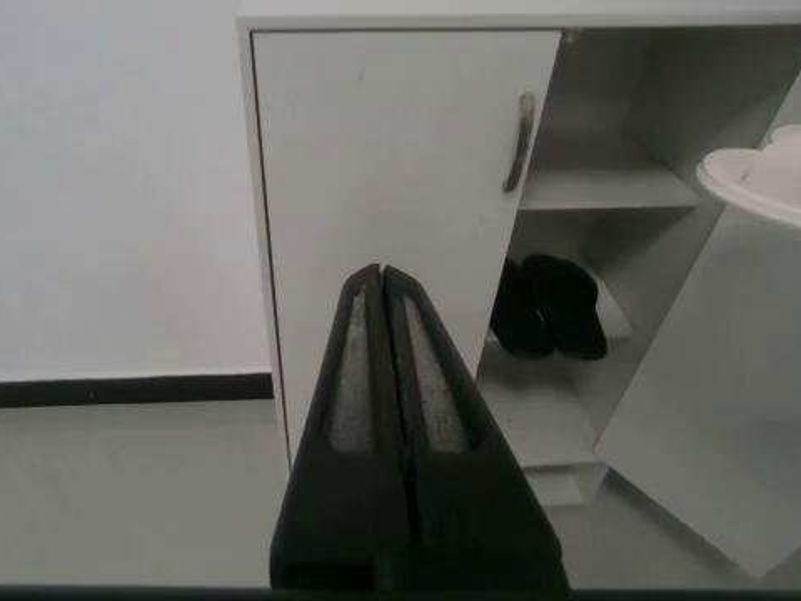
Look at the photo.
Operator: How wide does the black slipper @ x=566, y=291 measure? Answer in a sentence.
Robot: A grasp on the black slipper @ x=566, y=291 requires a jaw opening of about 9.1 centimetres.
